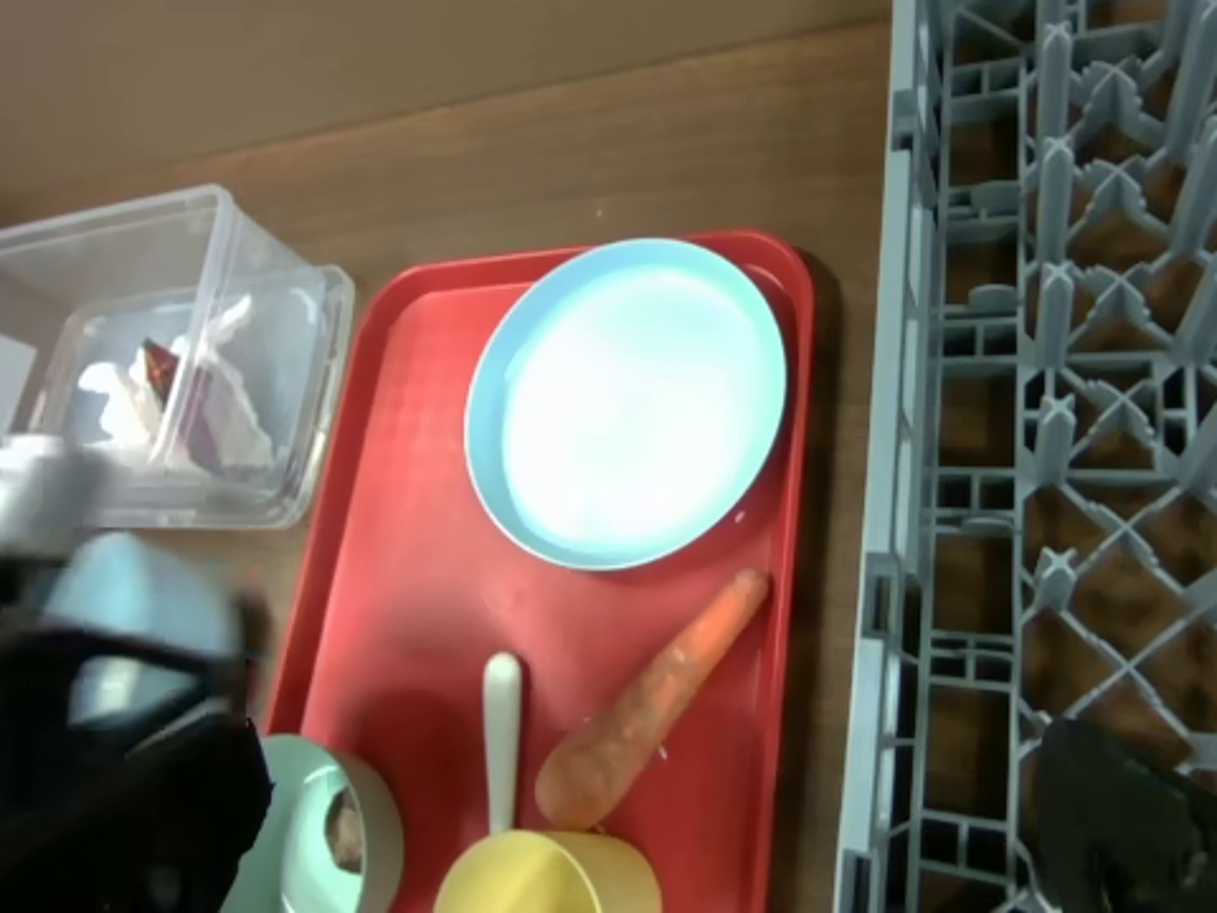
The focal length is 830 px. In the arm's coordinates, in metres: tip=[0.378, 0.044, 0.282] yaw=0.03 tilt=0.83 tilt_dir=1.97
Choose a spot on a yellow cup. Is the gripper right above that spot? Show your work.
Yellow cup: pixel (526, 873)
Where the gripper would land: (862, 747)
Gap right in the picture ≈ -0.142 m
Gap up in the picture ≈ -0.051 m
Picture right, in the arm's axes = (cos(yaw), sin(yaw)) = (cos(0.03), sin(0.03)) = (1.000, 0.030)
Picture up, in the arm's axes = (-sin(yaw), cos(yaw)) = (-0.030, 1.000)
Move = gap right × picture right + gap up × picture up = -0.142 × (1.000, 0.030) + (-0.051) × (-0.030, 1.000) = (-0.140, -0.055) m
New position = tip + move = (0.378, 0.044) + (-0.140, -0.055) = (0.238, -0.011) m
Length of the move = √((-0.140)² + (-0.055)²) = 0.150 m
Lined up (within 0.02 m)? 0.150 ≥ 0.02, so no
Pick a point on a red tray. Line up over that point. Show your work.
Red tray: pixel (424, 594)
Where the gripper would land: (862, 747)
Gap right in the picture ≈ -0.251 m
Gap up in the picture ≈ 0.079 m
Picture right, in the arm's axes = (cos(yaw), sin(yaw)) = (cos(0.03), sin(0.03)) = (1.000, 0.030)
Picture up, in the arm's axes = (-sin(yaw), cos(yaw)) = (-0.030, 1.000)
Move = gap right × picture right + gap up × picture up = -0.251 × (1.000, 0.030) + 0.079 × (-0.030, 1.000) = (-0.253, 0.071) m
New position = tip + move = (0.378, 0.044) + (-0.253, 0.071) = (0.125, 0.115) m
Length of the move = √((-0.253)² + 0.071²) = 0.263 m
Already lined up (within 0.02 m)? 0.263 ≥ 0.02, so no
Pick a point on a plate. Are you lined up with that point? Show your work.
Plate: pixel (627, 401)
Where the gripper would land: (862, 747)
Gap right in the picture ≈ -0.124 m
Gap up in the picture ≈ 0.174 m
Picture right, in the arm's axes = (cos(yaw), sin(yaw)) = (cos(0.03), sin(0.03)) = (1.000, 0.030)
Picture up, in the arm's axes = (-sin(yaw), cos(yaw)) = (-0.030, 1.000)
Move = gap right × picture right + gap up × picture up = -0.124 × (1.000, 0.030) + 0.174 × (-0.030, 1.000) = (-0.129, 0.170) m
New position = tip + move = (0.378, 0.044) + (-0.129, 0.170) = (0.249, 0.214) m
Length of the move = √((-0.129)² + 0.170²) = 0.213 m
Lined up (within 0.02 m)? 0.213 ≥ 0.02, so no
